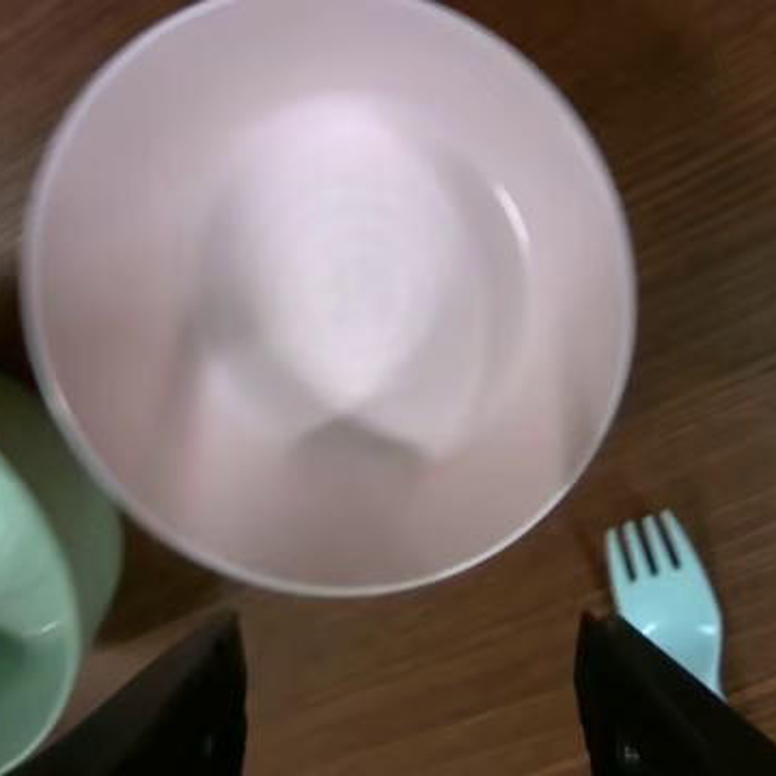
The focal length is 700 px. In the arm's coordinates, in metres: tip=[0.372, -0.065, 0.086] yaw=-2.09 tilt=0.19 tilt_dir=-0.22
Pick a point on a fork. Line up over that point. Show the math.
Fork: at (662, 591)
Spot straight below the gripper: (451, 430)
Offset right in the image ≈ 0.059 m
Offset up in the image ≈ -0.045 m
Image right, in the arm's axes = (cos(yaw), sin(yaw)) = (cos(-2.09), sin(-2.09)) = (-0.496, -0.868)
Image up, in the arm's axes = (-sin(yaw), cos(yaw)) = (0.868, -0.496)
Move = offset right × image right + offset up × image up = 0.059 × (-0.496, -0.868) + (-0.045) × (0.868, -0.496) = (-0.068, -0.029) m
Target = tip + move = (0.372, -0.065) + (-0.068, -0.029) = (0.304, -0.094) m
Distance to move = √((-0.068)² + (-0.029)²) = 0.074 m
Lined up to begin with (within 0.02 m)? 0.074 ≥ 0.02, so no
